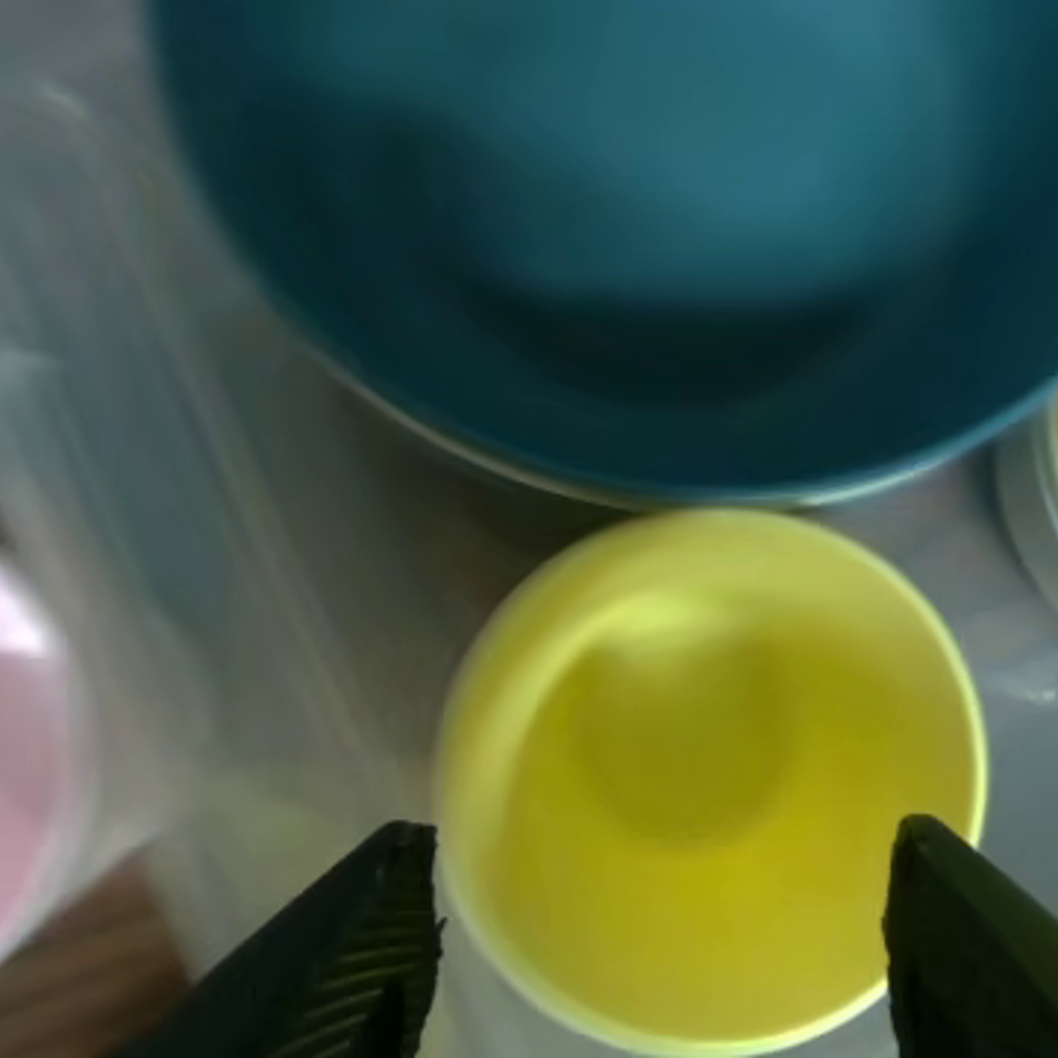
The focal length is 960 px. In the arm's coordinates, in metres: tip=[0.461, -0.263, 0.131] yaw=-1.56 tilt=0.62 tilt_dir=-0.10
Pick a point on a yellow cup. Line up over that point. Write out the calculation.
Yellow cup: at (703, 768)
Spot straight below the gripper: (589, 776)
Gap right in the image ≈ 0.023 m
Gap up in the image ≈ 0.001 m
Image right, in the arm's axes = (cos(yaw), sin(yaw)) = (cos(-1.56), sin(-1.56)) = (0.011, -1.000)
Image up, in the arm's axes = (-sin(yaw), cos(yaw)) = (1.000, 0.011)
Move = gap right × image right + gap up × image up = 0.023 × (0.011, -1.000) + 0.001 × (1.000, 0.011) = (0.001, -0.023) m
Target = tip + move = (0.461, -0.263) + (0.001, -0.023) = (0.462, -0.286) m
Distance to move = √(0.001² + (-0.023)²) = 0.023 m
Lined up to begin with (within 0.02 m)? 0.023 ≥ 0.02, so no
